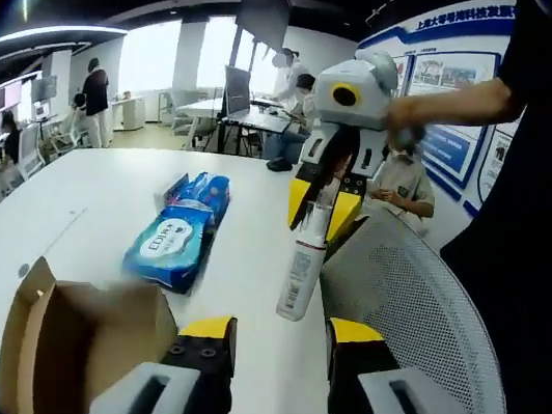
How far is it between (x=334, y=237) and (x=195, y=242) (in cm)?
23.6

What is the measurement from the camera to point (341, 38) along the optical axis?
10.020 ft

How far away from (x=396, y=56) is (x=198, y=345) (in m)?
2.952

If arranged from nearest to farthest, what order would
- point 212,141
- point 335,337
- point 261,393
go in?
point 335,337 < point 261,393 < point 212,141

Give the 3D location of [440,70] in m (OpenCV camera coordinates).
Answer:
(1.393, -1.211, 1.196)

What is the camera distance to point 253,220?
1.547 feet

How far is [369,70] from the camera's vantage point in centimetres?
15.8

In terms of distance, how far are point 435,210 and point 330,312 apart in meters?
1.530

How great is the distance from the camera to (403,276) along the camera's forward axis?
0.249 metres

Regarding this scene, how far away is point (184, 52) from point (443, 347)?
15.929 ft

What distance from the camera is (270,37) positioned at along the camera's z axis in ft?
2.695

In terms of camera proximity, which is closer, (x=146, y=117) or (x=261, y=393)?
(x=261, y=393)

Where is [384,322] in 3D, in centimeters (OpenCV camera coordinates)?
(14.5, 15.3, 23.8)

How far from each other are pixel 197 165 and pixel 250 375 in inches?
24.75

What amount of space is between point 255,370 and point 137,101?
4593 mm

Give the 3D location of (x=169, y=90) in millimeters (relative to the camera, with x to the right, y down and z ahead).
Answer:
(-2127, -2343, 3556)

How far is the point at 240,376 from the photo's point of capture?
199mm

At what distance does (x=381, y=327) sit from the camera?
23.8 cm

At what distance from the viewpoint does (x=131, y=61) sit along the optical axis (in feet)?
9.929

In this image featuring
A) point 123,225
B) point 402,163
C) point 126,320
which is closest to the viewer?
point 126,320

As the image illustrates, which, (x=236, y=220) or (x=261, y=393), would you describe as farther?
(x=236, y=220)

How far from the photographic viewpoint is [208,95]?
3725mm
